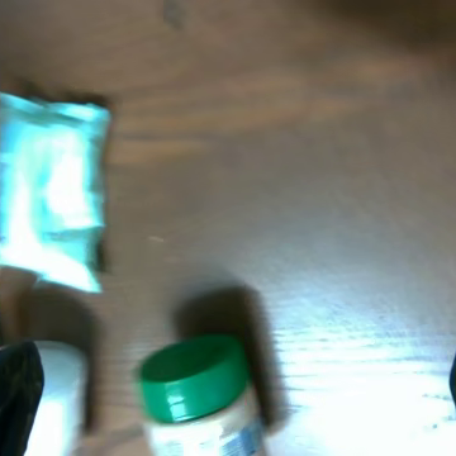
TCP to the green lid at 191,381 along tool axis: 3.8 in.
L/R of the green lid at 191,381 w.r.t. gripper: Left.
